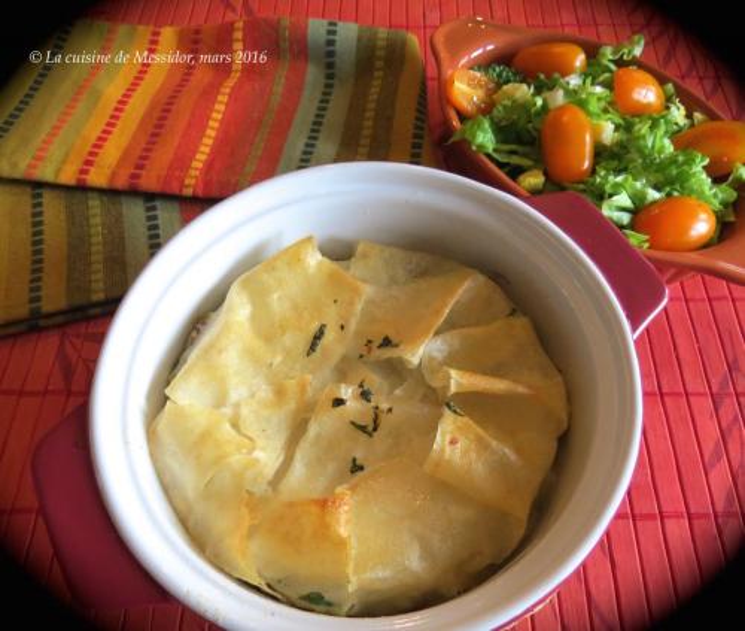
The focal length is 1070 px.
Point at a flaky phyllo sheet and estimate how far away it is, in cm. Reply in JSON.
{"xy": [361, 430], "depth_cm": 30.8}
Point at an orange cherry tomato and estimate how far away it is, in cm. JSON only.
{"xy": [677, 224], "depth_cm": 39.8}
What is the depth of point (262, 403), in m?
0.312
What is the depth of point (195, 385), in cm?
31.2
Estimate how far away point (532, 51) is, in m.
0.446
